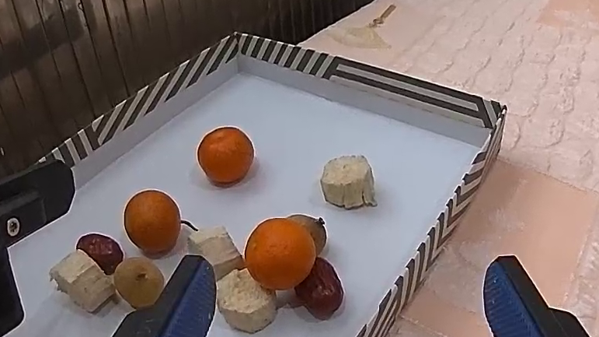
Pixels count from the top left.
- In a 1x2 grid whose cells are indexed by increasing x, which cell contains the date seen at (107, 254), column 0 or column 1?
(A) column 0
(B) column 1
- A
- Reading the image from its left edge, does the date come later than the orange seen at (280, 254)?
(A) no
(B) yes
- A
